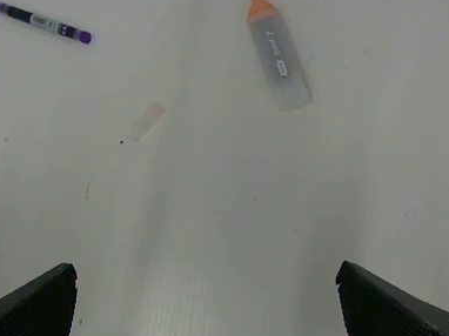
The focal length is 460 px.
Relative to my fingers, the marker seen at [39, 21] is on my left.
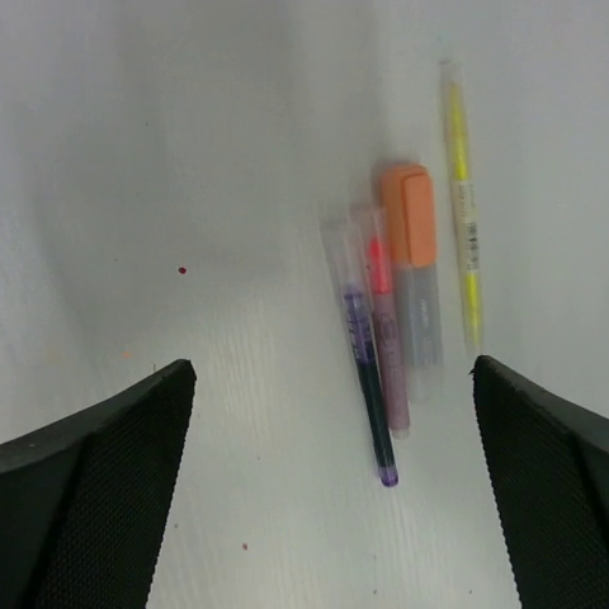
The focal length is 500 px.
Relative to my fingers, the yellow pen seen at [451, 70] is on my right.
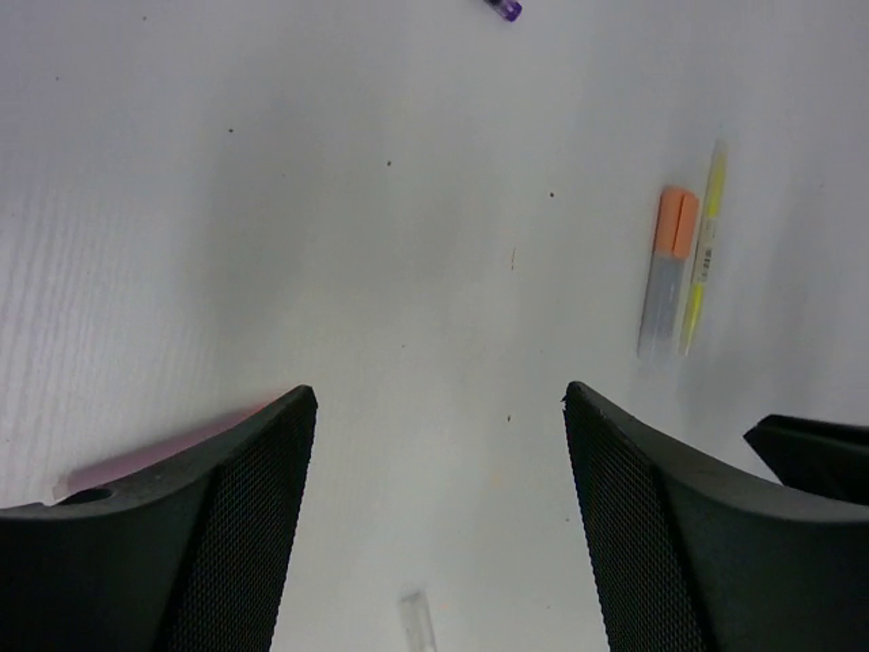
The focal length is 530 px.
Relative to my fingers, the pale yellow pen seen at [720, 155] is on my right.
